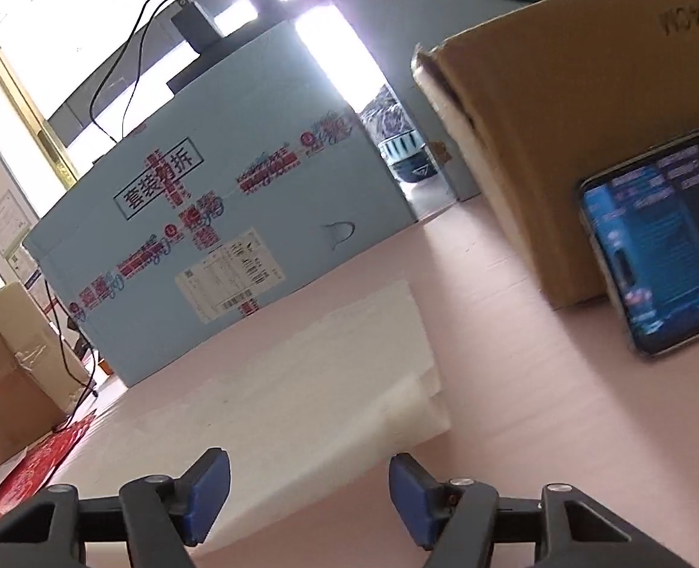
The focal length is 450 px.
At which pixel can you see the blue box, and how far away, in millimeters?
(219, 239), 526 millimeters

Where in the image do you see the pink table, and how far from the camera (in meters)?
(579,437), 0.144 meters

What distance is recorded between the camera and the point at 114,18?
2584 mm

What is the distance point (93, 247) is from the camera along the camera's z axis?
20.87 inches

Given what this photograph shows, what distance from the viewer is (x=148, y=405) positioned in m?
0.466

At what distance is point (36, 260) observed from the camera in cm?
53.6

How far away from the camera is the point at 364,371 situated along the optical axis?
27.5 cm

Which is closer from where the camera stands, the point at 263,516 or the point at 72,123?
the point at 263,516

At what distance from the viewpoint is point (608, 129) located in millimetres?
153

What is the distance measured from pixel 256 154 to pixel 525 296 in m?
0.352

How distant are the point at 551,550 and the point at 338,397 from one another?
210mm

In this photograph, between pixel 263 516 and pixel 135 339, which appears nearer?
pixel 263 516

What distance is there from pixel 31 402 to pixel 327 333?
0.684 m

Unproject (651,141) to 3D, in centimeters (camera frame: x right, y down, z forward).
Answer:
(12.7, -6.5, 15.1)

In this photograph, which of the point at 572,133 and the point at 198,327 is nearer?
the point at 572,133

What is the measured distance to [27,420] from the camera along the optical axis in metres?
0.691

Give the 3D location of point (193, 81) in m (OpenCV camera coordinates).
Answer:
(-0.172, -0.241, 0.463)

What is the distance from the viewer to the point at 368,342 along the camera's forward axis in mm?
309

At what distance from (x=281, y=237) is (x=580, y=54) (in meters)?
0.418
